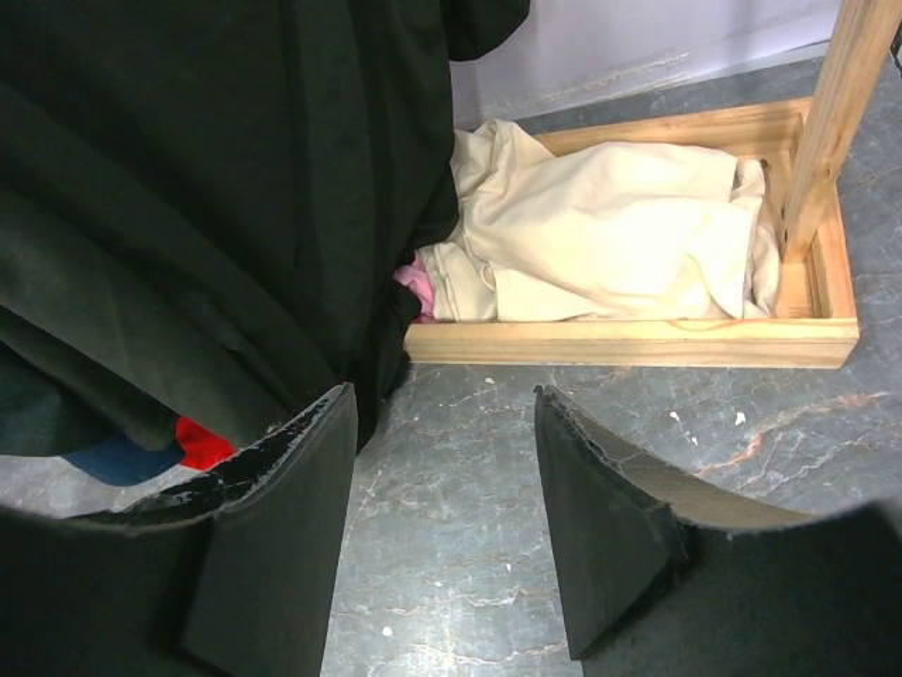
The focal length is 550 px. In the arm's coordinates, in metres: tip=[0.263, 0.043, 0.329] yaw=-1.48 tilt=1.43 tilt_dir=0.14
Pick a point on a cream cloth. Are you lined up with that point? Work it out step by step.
Cream cloth: at (609, 229)
Spot straight below the gripper: (591, 566)
Error right in the image ≈ 0.057 m
Error up in the image ≈ 0.242 m
Image right, in the arm's axes = (cos(yaw), sin(yaw)) = (cos(-1.48), sin(-1.48)) = (0.091, -0.996)
Image up, in the arm's axes = (-sin(yaw), cos(yaw)) = (0.996, 0.091)
Move = error right × image right + error up × image up = 0.057 × (0.091, -0.996) + 0.242 × (0.996, 0.091) = (0.246, -0.035) m
New position = tip + move = (0.263, 0.043) + (0.246, -0.035) = (0.509, 0.008) m
Length of the move = √(0.246² + (-0.035)²) = 0.248 m
Lined up (within 0.02 m)? 0.248 ≥ 0.02, so no
